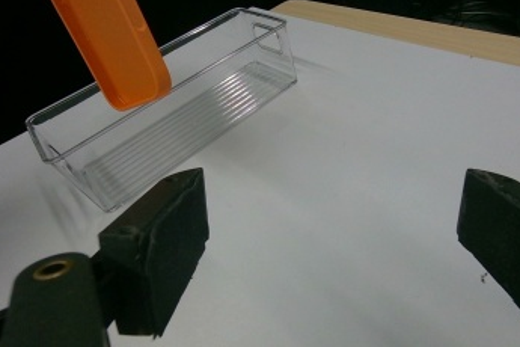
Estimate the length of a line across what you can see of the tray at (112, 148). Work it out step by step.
Physical size ≈ 25.4 cm
Edges: (59, 170), (288, 48)
Apparent size = sqrt((288 - 59)^2 + (170 - 48)^2) = 259 px
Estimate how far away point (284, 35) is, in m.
0.36
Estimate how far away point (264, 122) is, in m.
0.35
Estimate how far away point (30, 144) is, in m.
0.41
